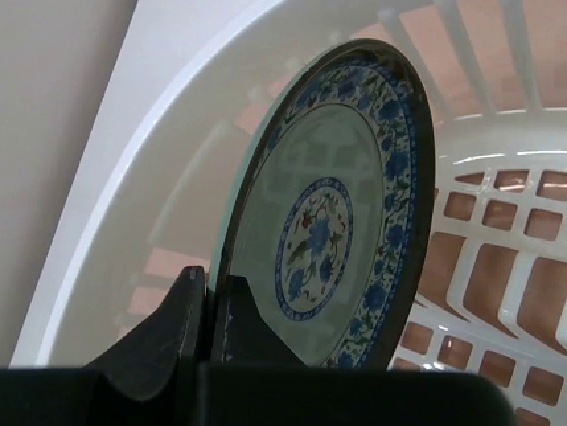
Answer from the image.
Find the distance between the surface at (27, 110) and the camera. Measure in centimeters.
Depth: 47.7 centimeters.
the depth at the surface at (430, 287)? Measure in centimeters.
I'd estimate 27.5 centimeters.
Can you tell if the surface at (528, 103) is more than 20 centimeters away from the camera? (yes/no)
yes
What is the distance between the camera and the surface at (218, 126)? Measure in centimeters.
Somewhere near 24.4 centimeters.
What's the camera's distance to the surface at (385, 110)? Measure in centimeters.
That's 20.2 centimeters.
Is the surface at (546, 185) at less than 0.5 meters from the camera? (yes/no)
yes
